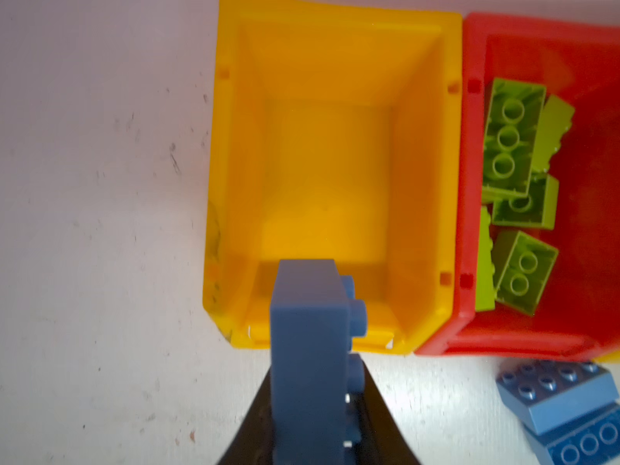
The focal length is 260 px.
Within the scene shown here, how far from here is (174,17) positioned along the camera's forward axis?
0.202 meters

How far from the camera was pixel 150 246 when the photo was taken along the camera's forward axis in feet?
0.673

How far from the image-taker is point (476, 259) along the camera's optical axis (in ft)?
0.411

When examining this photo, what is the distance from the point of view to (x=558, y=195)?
7.27 inches

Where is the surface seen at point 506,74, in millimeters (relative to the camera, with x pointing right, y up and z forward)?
(117, 88, 150)

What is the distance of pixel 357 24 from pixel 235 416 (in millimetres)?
257

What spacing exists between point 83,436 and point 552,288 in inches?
14.55

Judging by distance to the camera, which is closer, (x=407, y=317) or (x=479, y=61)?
(x=479, y=61)

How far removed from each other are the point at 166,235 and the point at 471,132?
21.2 centimetres

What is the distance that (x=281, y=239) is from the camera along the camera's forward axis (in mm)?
201

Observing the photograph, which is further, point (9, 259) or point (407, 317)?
point (9, 259)

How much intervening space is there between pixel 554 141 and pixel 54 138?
362 millimetres

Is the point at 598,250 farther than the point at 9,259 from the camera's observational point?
No

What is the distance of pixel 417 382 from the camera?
0.206m

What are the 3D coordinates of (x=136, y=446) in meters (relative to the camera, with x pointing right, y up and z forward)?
(-0.134, -0.155, 0.208)

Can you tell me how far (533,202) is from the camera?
0.567ft

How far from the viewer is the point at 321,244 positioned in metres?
0.202

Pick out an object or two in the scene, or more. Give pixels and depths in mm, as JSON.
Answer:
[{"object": "blue brick", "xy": [307, 362], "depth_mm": 64}]
